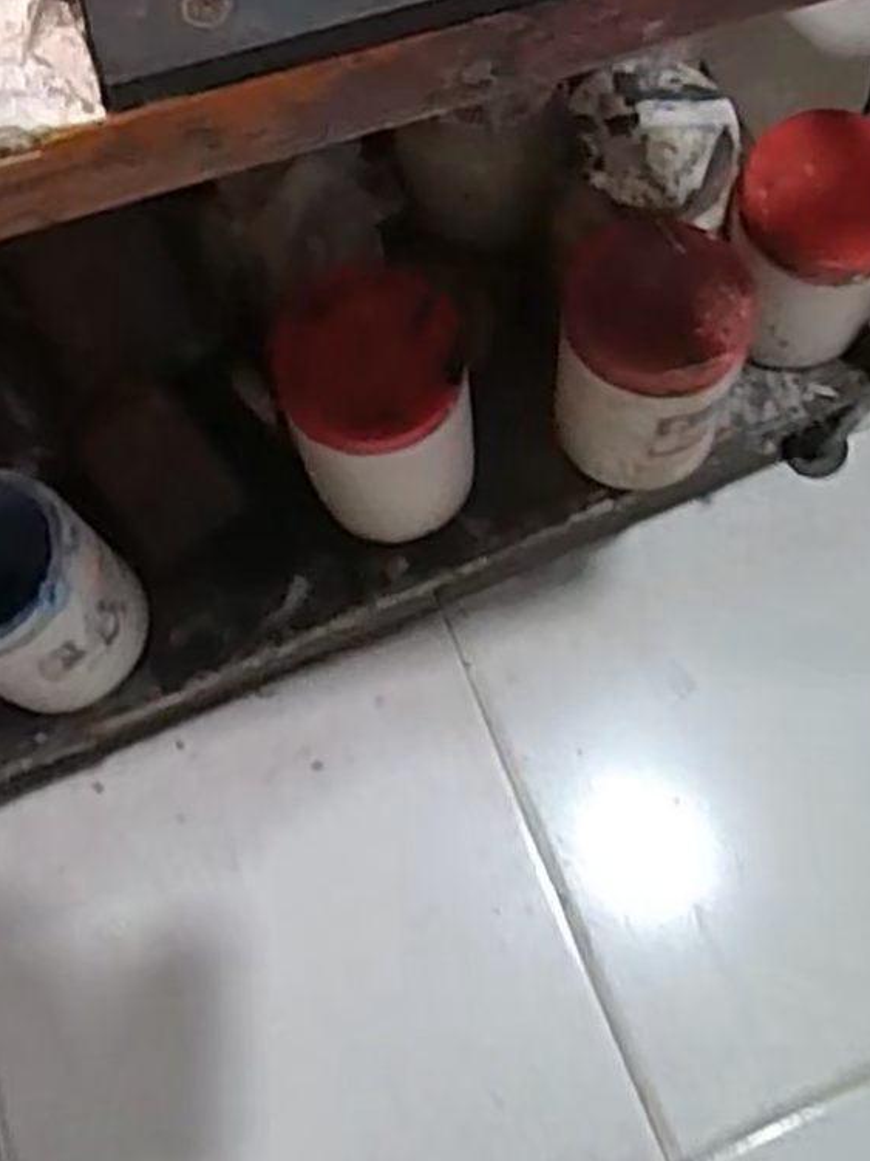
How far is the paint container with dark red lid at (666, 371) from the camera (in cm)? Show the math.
Opposite edges: (647, 216), (647, 491)
Actual size: about 15.8 cm
Apparent size = 491 - 216 = 275 px
Focal length: about 1170 px
Depth = focal length * actual size / apparent size = 1170 * 15.8 / 275 = 67.2 cm
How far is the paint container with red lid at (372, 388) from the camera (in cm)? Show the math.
Opposite edges: (372, 263), (372, 542)
Actual size: about 15.6 cm
Apparent size = 542 - 263 = 279 px
Depth = focal length * actual size / apparent size = 1170 * 15.6 / 279 = 65.4 cm
